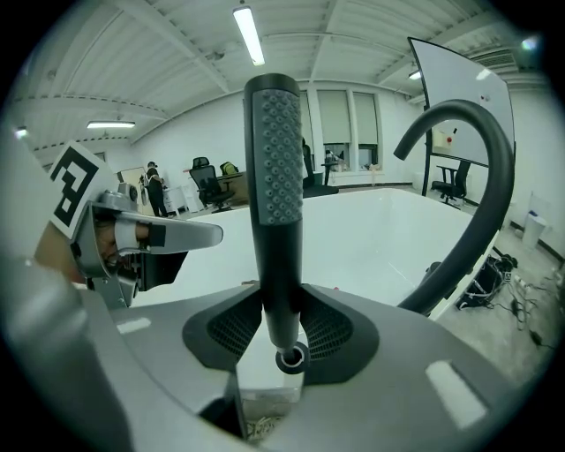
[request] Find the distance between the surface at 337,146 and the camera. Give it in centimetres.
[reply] 300.4 centimetres
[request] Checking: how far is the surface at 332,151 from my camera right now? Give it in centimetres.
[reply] 306.0 centimetres
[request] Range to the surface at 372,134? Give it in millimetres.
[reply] 2748 millimetres
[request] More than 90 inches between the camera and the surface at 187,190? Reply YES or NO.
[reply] YES
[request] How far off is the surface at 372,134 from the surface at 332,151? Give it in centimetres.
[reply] 121.9 centimetres
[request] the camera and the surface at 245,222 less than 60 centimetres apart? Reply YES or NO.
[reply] NO
